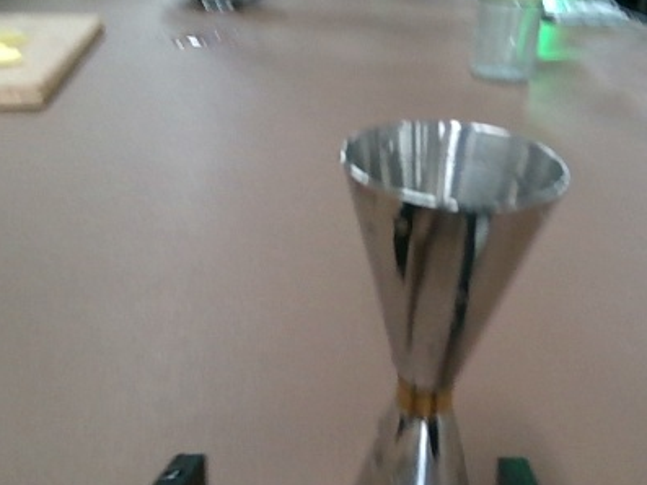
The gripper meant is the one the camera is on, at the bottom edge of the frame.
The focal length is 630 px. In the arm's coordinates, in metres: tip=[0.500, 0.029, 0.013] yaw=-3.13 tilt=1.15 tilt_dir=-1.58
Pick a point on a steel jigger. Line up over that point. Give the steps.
Steel jigger: at (442, 331)
Where the gripper would land: (352, 479)
Error right in the picture ≈ 0.020 m
Error up in the picture ≈ 0.000 m
Picture right, in the arm's axes = (cos(yaw), sin(yaw)) = (cos(-3.13), sin(-3.13)) = (-1.000, -0.012)
Picture up, in the arm's axes = (-sin(yaw), cos(yaw)) = (0.012, -1.000)
Move = error right · picture right + error up · picture up = 0.020 · (-1.000, -0.012) + 0.000 · (0.012, -1.000) = (-0.020, 0.000) m
Goal = tip + move = (0.500, 0.029) + (-0.020, 0.000) = (0.480, 0.029) m
Length of the move = √((-0.020)² + 0.000²) = 0.02000 m
Lined up to begin with (within 0.02 m)? 0.02000 ≥ 0.02, so no
